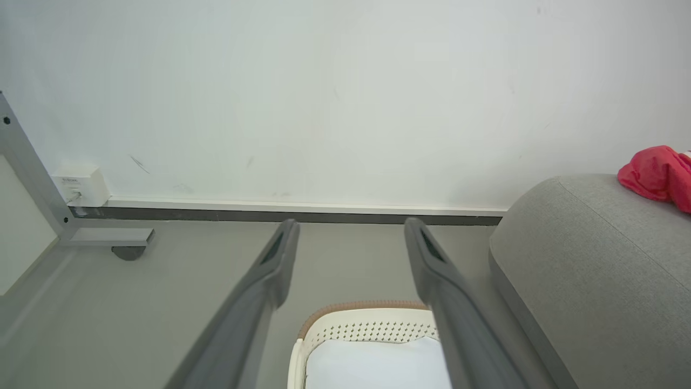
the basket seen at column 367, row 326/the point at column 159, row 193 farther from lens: the point at column 159, row 193
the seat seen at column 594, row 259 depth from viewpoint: 41.6 centimeters
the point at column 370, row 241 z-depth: 79.0 centimeters
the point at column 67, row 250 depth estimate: 61.3 centimeters
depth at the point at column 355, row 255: 73.7 centimeters
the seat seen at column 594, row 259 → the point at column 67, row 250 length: 111.0 centimeters
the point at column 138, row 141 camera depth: 61.0 centimeters
